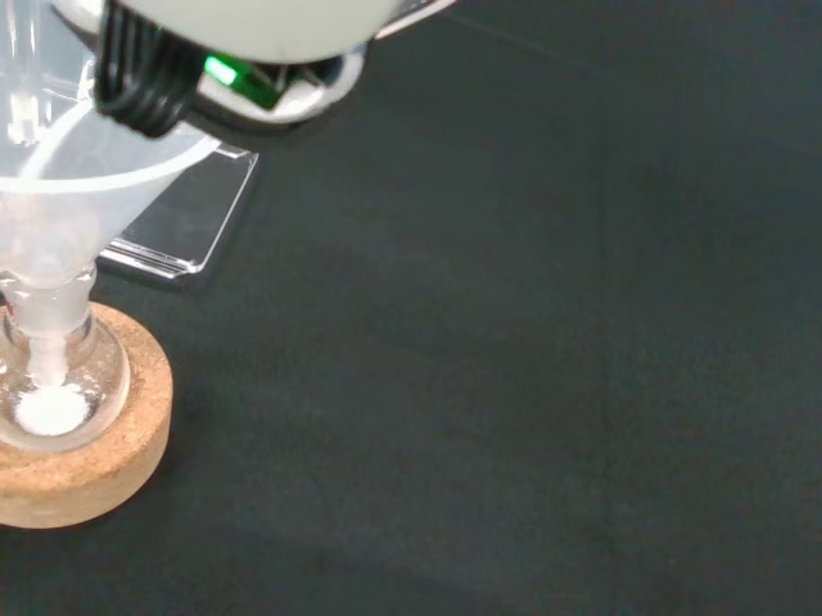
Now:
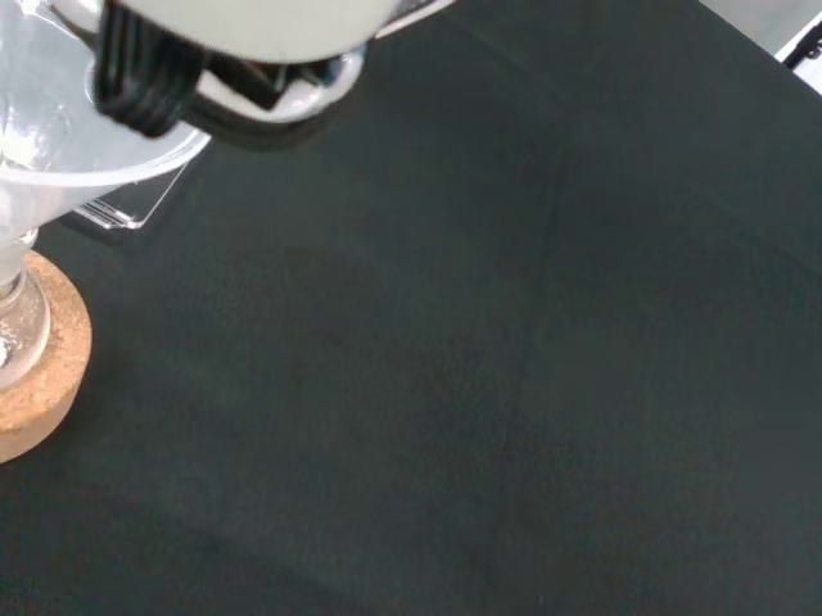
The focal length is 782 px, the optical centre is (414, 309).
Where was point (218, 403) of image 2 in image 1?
[304, 420]
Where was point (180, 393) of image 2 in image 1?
[266, 417]
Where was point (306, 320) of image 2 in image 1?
[374, 328]
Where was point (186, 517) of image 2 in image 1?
[293, 533]
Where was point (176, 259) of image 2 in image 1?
[240, 294]
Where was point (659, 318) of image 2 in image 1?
[739, 263]
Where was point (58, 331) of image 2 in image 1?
[139, 374]
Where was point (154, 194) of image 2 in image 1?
[208, 236]
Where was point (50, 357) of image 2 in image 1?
[135, 399]
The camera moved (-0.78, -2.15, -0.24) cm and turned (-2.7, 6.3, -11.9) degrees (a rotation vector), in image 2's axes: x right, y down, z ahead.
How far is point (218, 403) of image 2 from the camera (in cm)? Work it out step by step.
Match in image 1: (304, 420)
Lens distortion: small
Corrected for the turn = (304, 420) rotated by (2.7, -6.3, 11.9) degrees = (199, 351)
Disparity in y = 351 - 403 = -52 px
Pixels from centre = 351 - 309 = 42 px
Depth = (focal length * move down - pixels from centre * move ahead) / disparity = (782 * (-2.15) - 42 * (-0.24)) / (-52) = (-1681.3 - (-10.08)) / (-52) = -1671.22 / (-52) = 32.1 cm
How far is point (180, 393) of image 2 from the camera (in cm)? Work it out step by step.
Match in image 1: (266, 417)
Lens distortion: small
Corrected for the turn = (266, 417) rotated by (2.7, -6.3, 11.9) degrees = (160, 340)
Disparity in y = 340 - 393 = -53 px
Pixels from centre = 340 - 309 = 31 px
Depth = (focal length * move down - pixels from centre * move ahead) / disparity = (782 * (-2.15) - 31 * (-0.24)) / (-53) = (-1681.3 - (-7.44)) / (-53) = -1673.86 / (-53) = 31.6 cm
